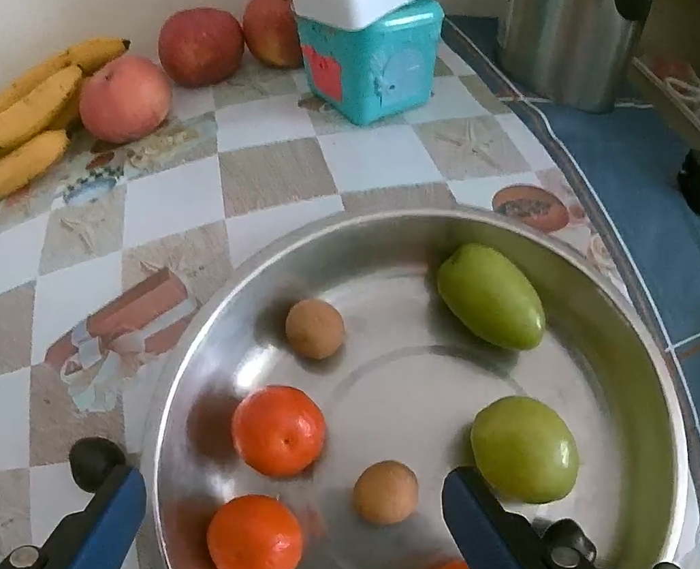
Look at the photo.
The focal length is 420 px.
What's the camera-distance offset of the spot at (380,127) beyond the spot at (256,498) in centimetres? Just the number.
14.1
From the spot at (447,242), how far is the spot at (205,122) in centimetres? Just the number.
20.4
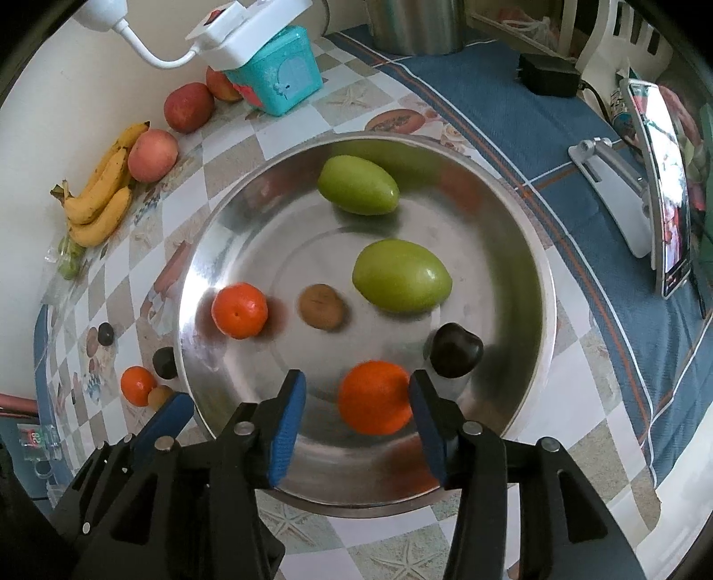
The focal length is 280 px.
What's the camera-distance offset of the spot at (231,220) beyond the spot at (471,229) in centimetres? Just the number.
2.4
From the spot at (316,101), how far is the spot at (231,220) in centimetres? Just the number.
16.6
